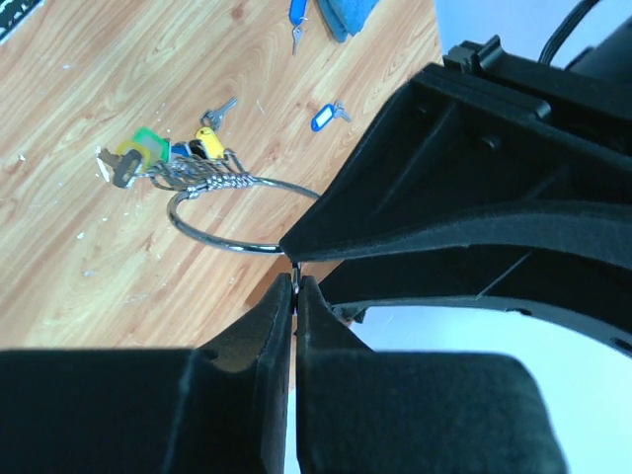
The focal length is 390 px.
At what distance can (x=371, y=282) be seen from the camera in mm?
165

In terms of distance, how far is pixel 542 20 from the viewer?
0.637m

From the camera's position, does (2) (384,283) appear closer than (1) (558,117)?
No

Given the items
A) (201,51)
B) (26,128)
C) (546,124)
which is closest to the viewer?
(546,124)

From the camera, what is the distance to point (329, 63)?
1.735 feet

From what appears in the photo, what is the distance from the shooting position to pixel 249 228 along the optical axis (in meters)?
0.530

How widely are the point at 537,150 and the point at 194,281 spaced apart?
450 millimetres

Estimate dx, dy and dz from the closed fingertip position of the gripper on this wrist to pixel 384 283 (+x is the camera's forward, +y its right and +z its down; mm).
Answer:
(13, 37, 1)

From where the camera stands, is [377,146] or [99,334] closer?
[377,146]

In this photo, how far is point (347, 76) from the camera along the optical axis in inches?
22.23

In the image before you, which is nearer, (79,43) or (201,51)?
(79,43)

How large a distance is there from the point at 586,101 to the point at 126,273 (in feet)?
1.395

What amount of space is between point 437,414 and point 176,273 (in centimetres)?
47.1

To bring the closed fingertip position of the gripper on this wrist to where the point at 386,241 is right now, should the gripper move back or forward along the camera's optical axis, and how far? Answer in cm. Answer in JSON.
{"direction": "back", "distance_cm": 2.5}

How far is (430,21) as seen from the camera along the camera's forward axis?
0.672 metres

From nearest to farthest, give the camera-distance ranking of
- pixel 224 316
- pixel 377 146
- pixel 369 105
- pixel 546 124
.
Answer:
pixel 546 124 → pixel 377 146 → pixel 224 316 → pixel 369 105

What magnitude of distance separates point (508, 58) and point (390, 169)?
5.2cm

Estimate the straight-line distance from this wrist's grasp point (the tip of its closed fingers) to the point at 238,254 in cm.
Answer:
39.7

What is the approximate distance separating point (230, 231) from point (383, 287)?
0.374 m

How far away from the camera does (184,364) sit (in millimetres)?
33

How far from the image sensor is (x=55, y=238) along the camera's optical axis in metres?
0.350

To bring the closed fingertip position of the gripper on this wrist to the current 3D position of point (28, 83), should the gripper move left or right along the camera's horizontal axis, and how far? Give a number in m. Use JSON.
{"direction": "left", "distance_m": 0.214}

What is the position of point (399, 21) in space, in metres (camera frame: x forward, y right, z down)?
(0.608, 0.138, -0.340)

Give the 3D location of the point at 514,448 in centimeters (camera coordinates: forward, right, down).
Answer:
(2.8, 1.5, 1.6)

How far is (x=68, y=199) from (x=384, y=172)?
0.322 meters

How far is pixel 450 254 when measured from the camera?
0.509ft

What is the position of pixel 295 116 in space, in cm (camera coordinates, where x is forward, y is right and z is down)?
(51.7, -2.3, -15.9)
